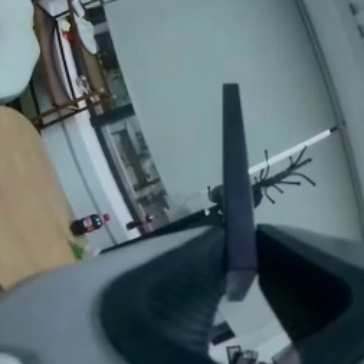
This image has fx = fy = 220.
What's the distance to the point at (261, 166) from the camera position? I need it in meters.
1.75 metres
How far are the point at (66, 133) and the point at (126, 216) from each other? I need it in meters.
0.74 metres
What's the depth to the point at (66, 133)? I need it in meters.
1.41 metres
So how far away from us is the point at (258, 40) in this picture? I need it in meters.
1.46 metres
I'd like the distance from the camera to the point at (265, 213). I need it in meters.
1.86 metres
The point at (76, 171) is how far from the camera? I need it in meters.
1.48 metres
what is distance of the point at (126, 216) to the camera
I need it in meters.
1.75 metres
